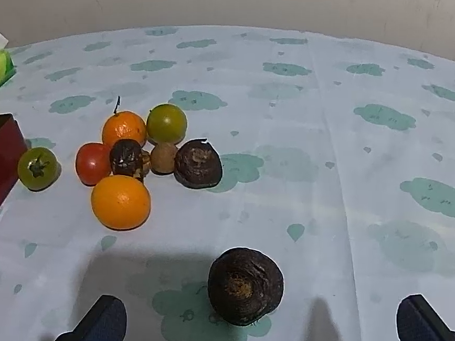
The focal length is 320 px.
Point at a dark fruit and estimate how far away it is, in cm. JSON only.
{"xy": [244, 282], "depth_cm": 15.8}
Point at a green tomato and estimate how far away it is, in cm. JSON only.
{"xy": [38, 168], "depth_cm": 21.4}
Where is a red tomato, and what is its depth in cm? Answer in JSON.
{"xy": [93, 157], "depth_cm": 22.4}
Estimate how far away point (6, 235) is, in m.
0.194
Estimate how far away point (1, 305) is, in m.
0.154
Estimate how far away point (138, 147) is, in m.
0.219
